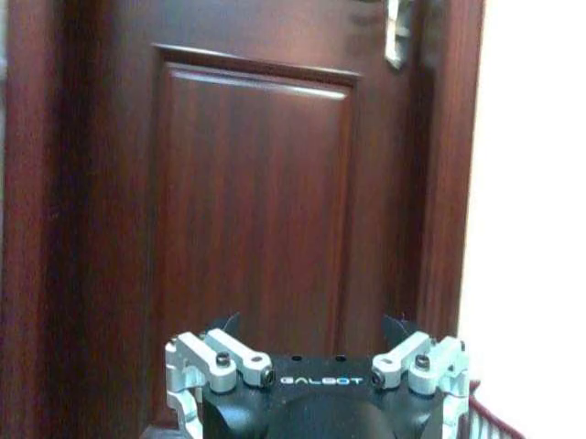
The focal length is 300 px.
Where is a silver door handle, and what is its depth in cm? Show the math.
Pixel: (396, 27)
Endpoints: (387, 33), (411, 35)
Apparent span = sqrt((411 - 387)^2 + (35 - 33)^2) = 24 px
Actual span: about 5.4 cm
Depth = focal length * actual span / apparent span = 300 * 5.4 / 24 = 67.5 cm
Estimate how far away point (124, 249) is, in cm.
65.2
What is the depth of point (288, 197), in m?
0.677
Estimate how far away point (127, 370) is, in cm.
66.9
